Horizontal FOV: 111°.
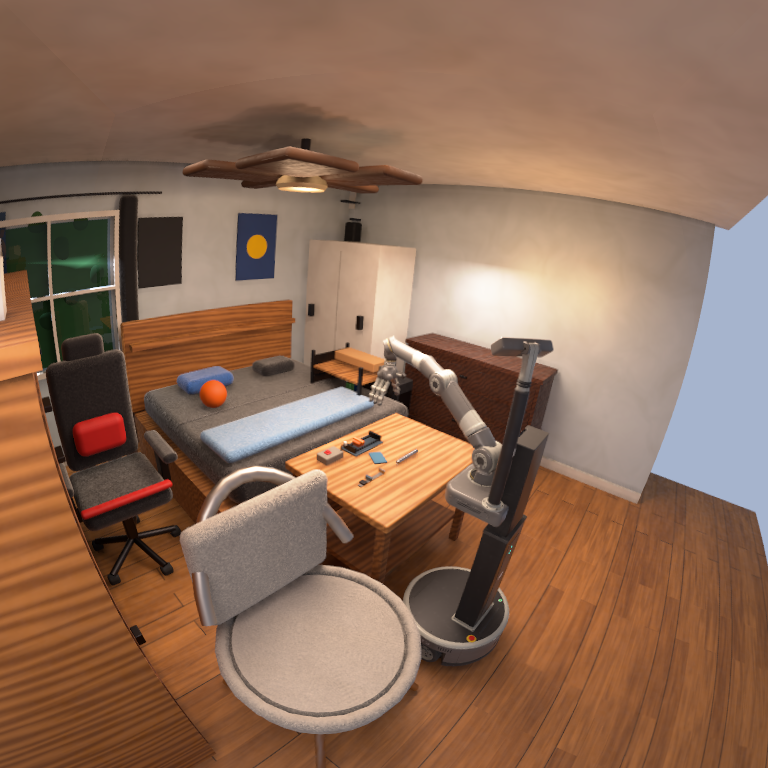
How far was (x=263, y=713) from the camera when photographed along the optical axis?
99.9 centimetres

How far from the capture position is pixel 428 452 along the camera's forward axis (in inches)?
96.42

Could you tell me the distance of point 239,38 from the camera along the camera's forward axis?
878mm

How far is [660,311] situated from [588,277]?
0.736m

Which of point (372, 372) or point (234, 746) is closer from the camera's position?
point (234, 746)

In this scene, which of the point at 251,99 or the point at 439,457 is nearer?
the point at 251,99

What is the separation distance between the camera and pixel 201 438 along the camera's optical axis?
2.405 metres

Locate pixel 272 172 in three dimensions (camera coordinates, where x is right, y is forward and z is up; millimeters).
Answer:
(-677, 2119, 1284)

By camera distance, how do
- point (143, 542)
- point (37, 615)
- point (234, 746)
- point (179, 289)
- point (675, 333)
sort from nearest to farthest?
1. point (37, 615)
2. point (234, 746)
3. point (143, 542)
4. point (675, 333)
5. point (179, 289)

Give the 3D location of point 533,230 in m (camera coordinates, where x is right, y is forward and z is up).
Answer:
(1.428, 3.426, 1.466)

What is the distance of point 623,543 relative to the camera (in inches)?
107.35

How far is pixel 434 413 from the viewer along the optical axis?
4.009 metres

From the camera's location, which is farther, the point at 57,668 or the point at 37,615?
the point at 57,668

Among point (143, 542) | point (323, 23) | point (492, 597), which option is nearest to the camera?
point (323, 23)

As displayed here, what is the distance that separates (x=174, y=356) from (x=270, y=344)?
1124mm

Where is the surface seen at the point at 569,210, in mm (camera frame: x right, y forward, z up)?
(1706, 3150, 1596)

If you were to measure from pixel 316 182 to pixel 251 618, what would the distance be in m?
2.481

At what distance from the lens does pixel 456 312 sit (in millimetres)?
4185

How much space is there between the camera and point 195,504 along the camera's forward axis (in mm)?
2469

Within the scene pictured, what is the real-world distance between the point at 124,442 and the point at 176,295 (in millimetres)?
1788

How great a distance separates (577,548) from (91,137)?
453.9cm

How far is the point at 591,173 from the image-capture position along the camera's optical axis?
216.8 cm

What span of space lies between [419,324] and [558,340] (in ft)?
5.325
